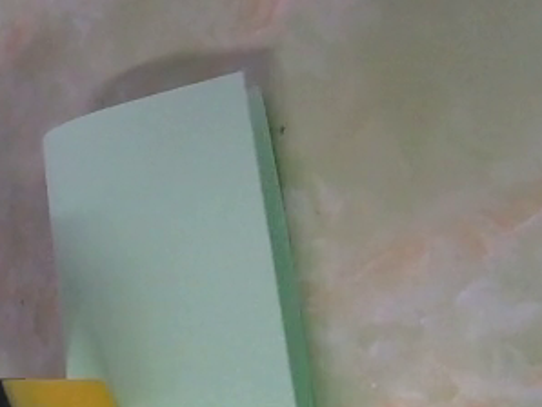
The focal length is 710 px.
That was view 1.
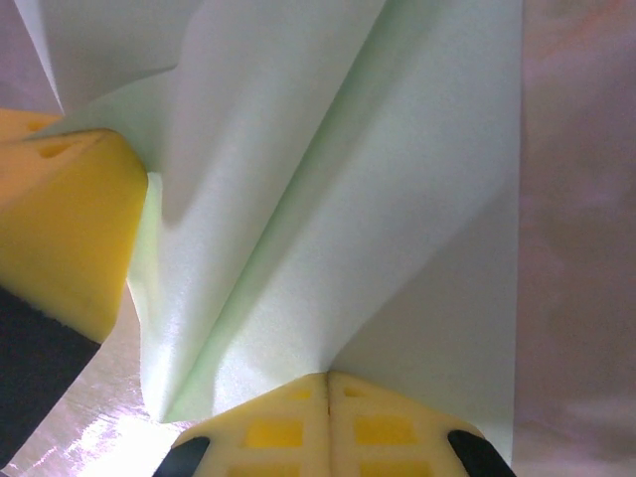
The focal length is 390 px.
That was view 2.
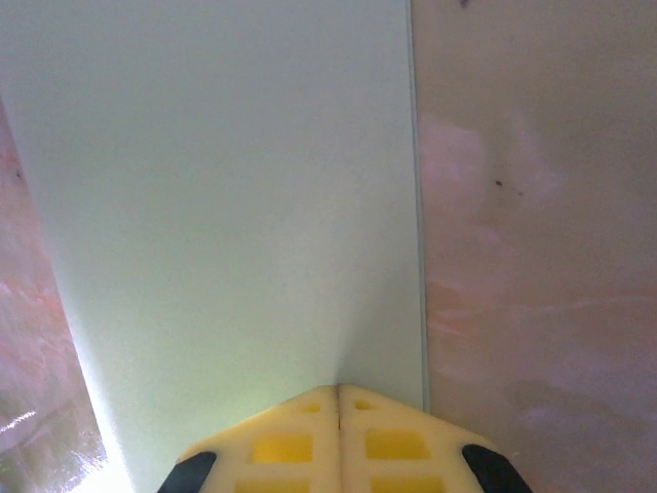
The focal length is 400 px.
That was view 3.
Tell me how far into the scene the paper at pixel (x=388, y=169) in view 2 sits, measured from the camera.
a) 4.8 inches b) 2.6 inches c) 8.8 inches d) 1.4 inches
b
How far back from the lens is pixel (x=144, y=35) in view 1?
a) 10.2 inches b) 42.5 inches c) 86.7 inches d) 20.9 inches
a
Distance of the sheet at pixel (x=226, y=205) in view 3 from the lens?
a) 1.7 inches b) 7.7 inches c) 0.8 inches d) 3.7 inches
d
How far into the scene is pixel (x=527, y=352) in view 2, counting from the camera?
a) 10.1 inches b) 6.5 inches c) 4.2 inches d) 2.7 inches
d
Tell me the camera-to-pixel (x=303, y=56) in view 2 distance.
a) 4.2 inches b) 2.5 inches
b
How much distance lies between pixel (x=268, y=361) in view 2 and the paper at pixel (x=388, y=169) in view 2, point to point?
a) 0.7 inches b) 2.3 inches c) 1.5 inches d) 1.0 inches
b
